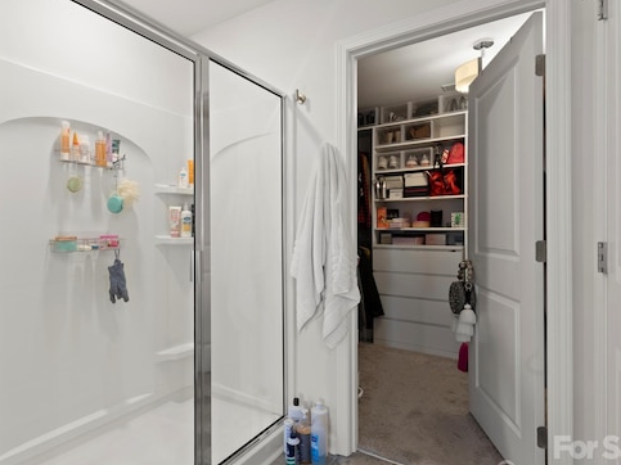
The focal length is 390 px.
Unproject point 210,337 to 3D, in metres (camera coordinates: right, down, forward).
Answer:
(-0.48, 0.50, 1.78)

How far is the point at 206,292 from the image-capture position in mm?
1764

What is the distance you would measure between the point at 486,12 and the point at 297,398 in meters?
2.00

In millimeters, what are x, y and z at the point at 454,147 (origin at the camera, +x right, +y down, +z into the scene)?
(1366, -820, 3882)

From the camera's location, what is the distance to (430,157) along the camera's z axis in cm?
406

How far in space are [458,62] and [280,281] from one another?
7.91ft

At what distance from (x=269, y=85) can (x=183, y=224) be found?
891mm

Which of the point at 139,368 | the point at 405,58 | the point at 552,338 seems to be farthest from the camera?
the point at 405,58

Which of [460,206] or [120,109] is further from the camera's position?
[460,206]

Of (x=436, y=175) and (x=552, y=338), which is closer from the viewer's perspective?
(x=552, y=338)

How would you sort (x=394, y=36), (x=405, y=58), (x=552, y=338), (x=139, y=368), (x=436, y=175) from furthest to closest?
(x=436, y=175) → (x=405, y=58) → (x=139, y=368) → (x=394, y=36) → (x=552, y=338)

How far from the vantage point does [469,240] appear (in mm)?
2440

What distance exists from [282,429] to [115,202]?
5.07ft

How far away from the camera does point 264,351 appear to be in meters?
2.21

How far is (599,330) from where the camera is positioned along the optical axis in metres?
1.20

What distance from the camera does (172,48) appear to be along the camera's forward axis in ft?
5.20

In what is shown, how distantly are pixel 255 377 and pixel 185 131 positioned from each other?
1.43 metres

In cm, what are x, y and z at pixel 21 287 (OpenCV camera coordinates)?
(-139, 26, 173)

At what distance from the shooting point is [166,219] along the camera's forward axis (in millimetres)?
2204

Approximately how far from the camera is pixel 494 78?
207 cm

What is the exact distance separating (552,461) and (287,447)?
43.4 inches

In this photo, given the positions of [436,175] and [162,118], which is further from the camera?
[436,175]

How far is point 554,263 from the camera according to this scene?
1.57 meters
